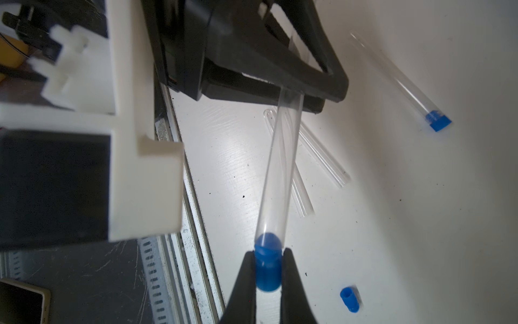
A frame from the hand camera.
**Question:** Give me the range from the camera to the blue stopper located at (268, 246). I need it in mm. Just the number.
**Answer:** 86

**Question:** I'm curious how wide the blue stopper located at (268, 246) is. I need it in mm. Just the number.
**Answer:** 12

